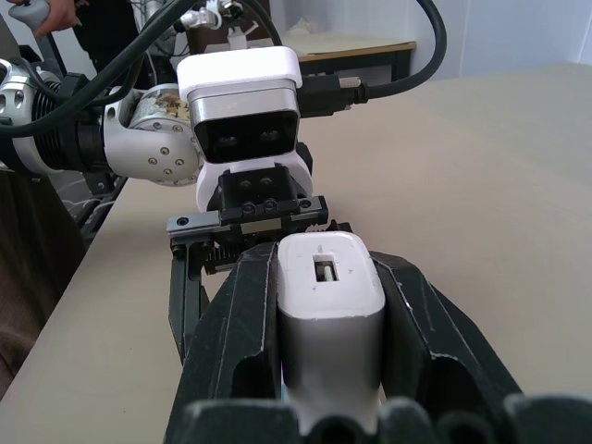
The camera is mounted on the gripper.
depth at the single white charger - 7 centimeters
